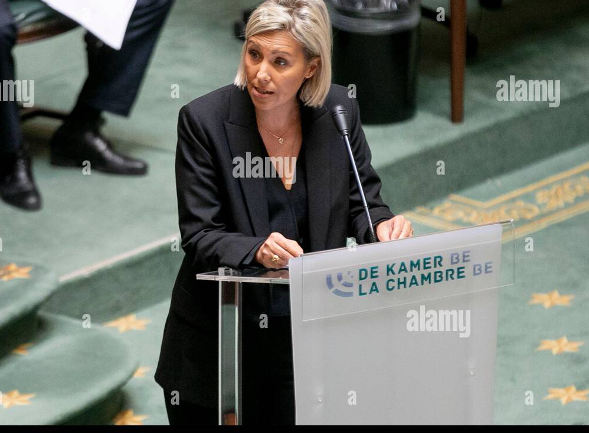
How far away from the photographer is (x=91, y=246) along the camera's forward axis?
8908 mm

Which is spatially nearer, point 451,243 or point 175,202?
point 451,243

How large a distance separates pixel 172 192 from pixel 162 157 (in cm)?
48

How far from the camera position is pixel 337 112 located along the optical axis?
16.9 ft

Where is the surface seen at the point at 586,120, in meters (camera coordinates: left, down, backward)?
(-1.29, -0.42, -11.76)

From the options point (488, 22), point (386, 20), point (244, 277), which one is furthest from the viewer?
point (488, 22)

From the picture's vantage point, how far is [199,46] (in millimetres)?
12326

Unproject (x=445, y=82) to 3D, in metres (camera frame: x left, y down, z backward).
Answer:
(-0.67, -0.60, -11.89)

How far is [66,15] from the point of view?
31.4ft

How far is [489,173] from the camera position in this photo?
441 inches

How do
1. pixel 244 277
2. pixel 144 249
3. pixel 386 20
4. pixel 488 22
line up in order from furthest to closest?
1. pixel 488 22
2. pixel 386 20
3. pixel 144 249
4. pixel 244 277

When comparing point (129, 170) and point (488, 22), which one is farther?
point (488, 22)

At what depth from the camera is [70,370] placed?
25.8 ft

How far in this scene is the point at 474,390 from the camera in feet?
16.7

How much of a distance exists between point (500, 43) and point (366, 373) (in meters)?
7.72

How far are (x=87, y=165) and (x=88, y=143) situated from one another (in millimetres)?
87

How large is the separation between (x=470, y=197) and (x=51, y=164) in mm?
1872

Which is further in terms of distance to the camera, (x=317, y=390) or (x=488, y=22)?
(x=488, y=22)

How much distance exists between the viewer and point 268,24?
196 inches

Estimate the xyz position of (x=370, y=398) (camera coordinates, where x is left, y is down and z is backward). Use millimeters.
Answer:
(-140, 336, -4927)

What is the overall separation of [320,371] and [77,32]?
8.75 meters

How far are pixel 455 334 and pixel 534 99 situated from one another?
21.3 feet

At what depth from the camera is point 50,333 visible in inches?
325
